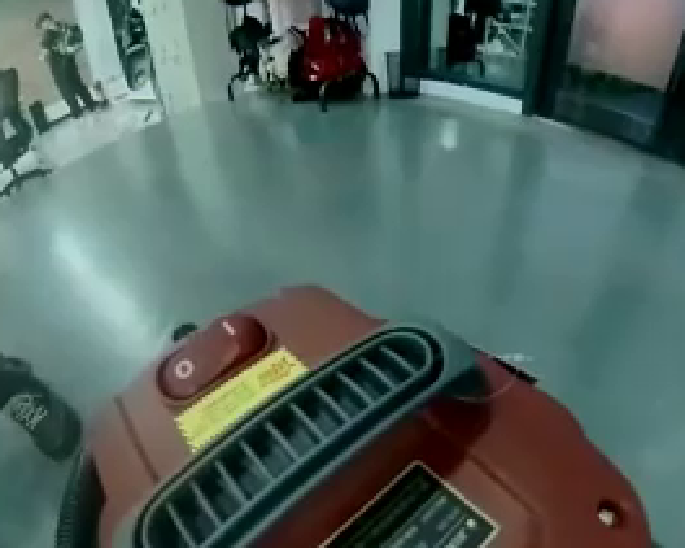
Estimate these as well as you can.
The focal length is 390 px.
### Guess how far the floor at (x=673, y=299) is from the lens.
73 cm

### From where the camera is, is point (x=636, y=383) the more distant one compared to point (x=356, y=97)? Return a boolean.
False

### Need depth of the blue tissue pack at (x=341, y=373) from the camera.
Not in frame

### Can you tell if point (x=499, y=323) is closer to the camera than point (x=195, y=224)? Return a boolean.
True

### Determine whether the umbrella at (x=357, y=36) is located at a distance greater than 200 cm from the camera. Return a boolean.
Not found

